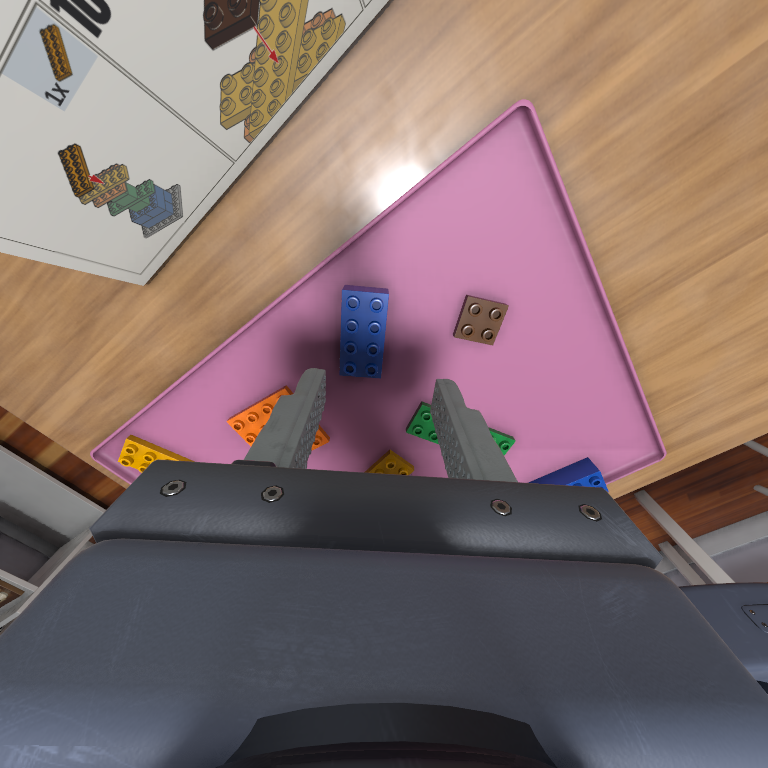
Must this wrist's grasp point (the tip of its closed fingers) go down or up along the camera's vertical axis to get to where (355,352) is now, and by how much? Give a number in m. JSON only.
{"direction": "up", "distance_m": 0.026}

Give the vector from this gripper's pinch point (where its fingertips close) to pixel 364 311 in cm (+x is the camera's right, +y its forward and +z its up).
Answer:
(-1.1, 5.2, 5.3)

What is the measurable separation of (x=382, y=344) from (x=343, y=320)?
32 millimetres

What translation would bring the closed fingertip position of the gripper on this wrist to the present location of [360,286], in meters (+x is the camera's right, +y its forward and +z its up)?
(-0.015, 0.061, 0.073)

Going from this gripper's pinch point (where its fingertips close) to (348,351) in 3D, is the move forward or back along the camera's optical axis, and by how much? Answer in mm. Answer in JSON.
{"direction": "forward", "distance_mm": 62}

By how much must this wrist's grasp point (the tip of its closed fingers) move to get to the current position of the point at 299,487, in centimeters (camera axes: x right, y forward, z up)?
(-1.7, -9.4, -2.0)

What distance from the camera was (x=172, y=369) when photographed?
259 mm

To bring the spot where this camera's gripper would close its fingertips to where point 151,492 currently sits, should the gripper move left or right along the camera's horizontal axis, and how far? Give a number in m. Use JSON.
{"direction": "left", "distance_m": 0.046}

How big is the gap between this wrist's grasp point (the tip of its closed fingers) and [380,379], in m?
0.098

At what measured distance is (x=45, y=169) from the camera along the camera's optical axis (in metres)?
0.141

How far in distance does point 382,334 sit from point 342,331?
28 millimetres

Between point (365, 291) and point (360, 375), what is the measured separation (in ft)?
0.204

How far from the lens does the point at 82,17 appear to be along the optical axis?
0.112 meters

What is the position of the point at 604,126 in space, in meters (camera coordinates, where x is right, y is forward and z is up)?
(0.133, 0.190, 0.155)

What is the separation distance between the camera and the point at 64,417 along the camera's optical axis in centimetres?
27.9

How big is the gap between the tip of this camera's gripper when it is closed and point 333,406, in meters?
0.118

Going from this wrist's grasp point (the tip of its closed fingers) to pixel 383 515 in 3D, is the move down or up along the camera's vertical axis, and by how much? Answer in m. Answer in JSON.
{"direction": "down", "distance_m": 0.024}

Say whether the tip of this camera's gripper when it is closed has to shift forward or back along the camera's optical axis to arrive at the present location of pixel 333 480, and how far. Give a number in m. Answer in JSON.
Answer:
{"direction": "back", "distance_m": 0.091}

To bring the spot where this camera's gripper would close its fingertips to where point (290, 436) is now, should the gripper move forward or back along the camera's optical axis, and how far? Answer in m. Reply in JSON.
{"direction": "back", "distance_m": 0.057}

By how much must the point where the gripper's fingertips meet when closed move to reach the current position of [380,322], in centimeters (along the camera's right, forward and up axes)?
(0.0, 5.6, 4.6)
